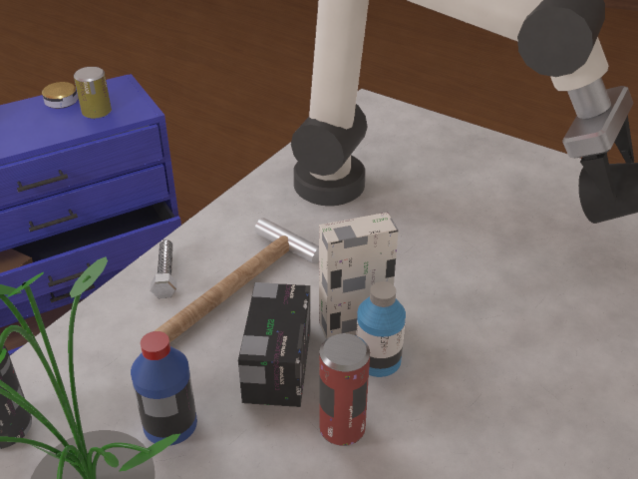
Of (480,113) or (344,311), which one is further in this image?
(480,113)

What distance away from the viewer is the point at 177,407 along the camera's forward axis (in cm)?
85.2

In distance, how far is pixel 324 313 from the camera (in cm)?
99.3

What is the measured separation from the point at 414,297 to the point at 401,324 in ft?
0.518

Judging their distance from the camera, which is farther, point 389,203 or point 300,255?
point 389,203

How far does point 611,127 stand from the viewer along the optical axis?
0.976 metres

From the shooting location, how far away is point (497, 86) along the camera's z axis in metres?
3.373

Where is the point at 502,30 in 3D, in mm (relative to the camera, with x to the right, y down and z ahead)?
(228, -259, 970)

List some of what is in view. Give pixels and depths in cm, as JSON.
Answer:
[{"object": "can", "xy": [343, 388], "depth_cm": 81.7}, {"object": "bolt", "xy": [163, 275], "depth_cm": 106.0}]

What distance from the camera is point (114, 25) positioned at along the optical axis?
3.852 m

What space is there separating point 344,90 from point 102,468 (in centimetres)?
62.9

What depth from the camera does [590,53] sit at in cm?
94.9

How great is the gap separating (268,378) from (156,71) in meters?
2.813

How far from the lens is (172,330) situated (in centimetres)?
99.5

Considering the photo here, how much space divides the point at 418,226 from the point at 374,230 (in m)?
0.286

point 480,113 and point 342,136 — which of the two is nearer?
point 342,136

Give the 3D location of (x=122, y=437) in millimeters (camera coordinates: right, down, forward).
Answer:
(-193, 194, 767)

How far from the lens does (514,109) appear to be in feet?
10.565
